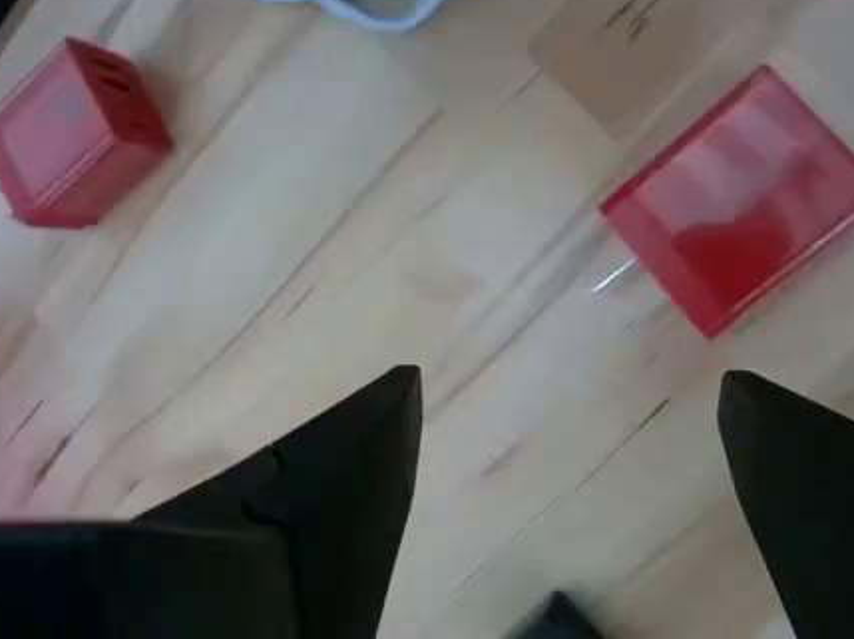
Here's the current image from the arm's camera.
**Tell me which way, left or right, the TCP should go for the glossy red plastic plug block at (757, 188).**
Right

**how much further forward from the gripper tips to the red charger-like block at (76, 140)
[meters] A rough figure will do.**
0.13 meters

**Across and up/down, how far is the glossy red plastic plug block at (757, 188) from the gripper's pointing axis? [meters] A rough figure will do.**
Right: 0.05 meters / up: 0.02 meters

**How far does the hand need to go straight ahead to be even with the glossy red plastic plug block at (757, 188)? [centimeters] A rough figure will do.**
7 centimeters

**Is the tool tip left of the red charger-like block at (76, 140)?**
No

